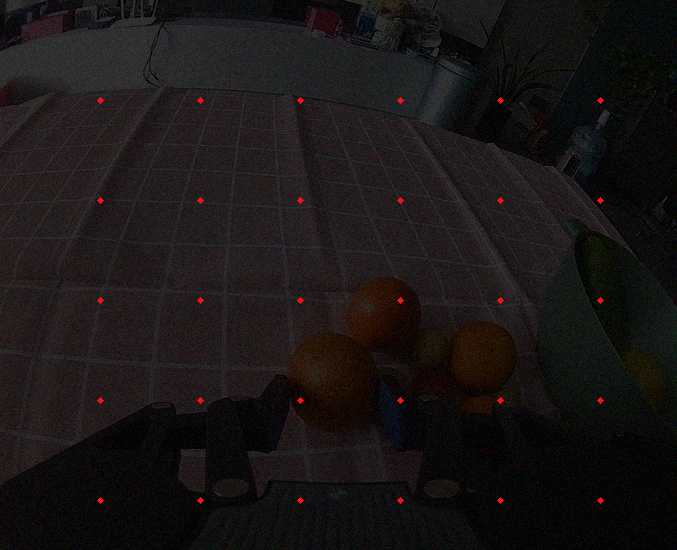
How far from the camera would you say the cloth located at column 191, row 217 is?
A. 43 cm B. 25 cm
B
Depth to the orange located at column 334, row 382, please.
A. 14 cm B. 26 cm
A
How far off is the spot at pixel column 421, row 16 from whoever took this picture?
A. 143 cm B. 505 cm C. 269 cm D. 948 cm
A
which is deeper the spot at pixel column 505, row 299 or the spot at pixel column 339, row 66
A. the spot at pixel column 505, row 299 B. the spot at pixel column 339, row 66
B
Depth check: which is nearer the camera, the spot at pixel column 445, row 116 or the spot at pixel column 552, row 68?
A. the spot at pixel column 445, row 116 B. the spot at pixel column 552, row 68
A
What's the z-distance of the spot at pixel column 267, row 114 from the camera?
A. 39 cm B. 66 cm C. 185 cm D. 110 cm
A
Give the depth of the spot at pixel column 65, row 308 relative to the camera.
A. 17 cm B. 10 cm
A
